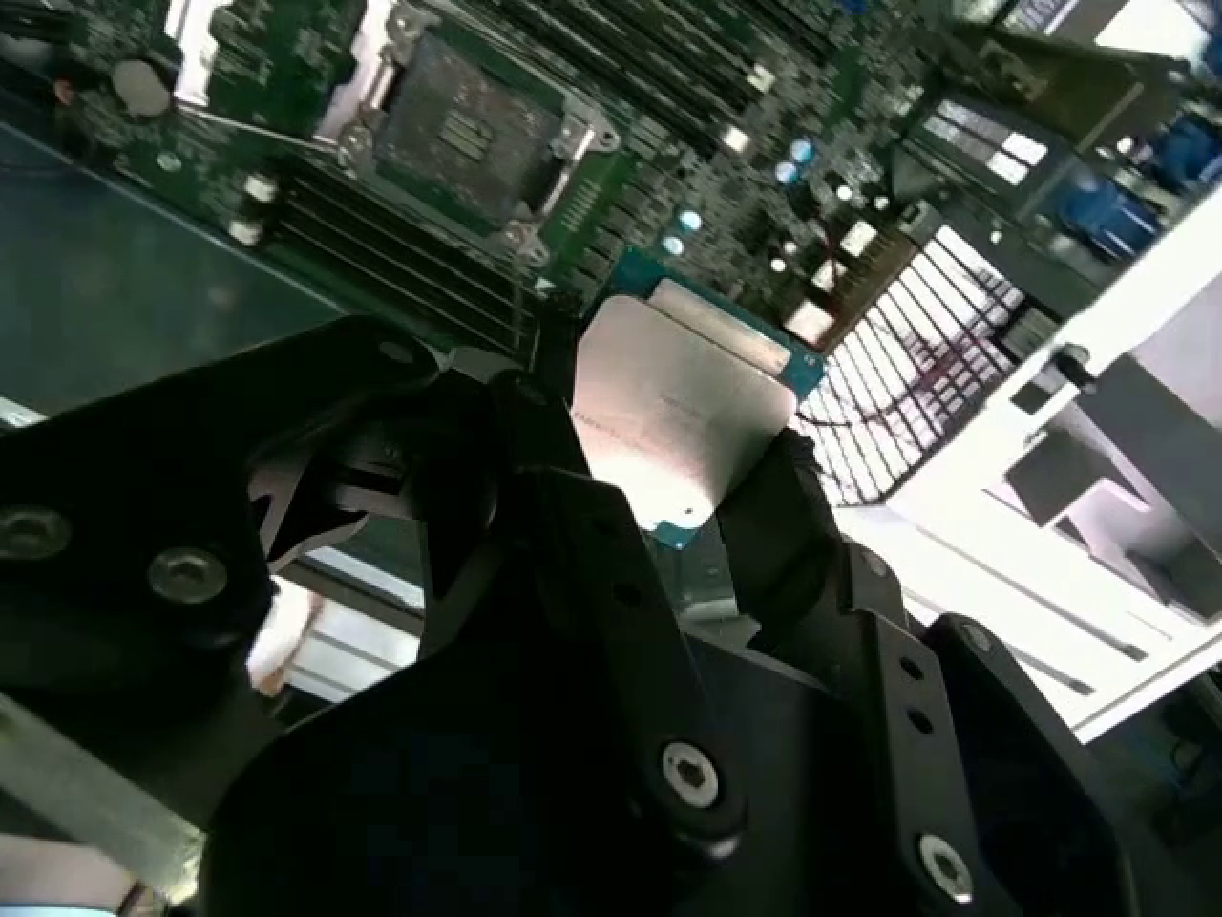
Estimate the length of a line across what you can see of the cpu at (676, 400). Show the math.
True size: about 4.3 cm
Edge pixels: (585, 332), (758, 462)
Size in pixels = sqrt((758 - 585)^2 + (462 - 332)^2) = 216 px
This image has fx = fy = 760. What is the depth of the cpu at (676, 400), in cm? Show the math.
Depth = focal length * true size / size in pixels = 760 * 4.3 / 216 = 15.1 cm
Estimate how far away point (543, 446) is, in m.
0.099
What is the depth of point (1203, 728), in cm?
179.6
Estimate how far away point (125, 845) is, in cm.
5.7
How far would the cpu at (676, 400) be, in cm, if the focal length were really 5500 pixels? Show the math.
Depth = focal length * true size / size in pixels = 5500 * 4.3 / 216 = 109.5 cm
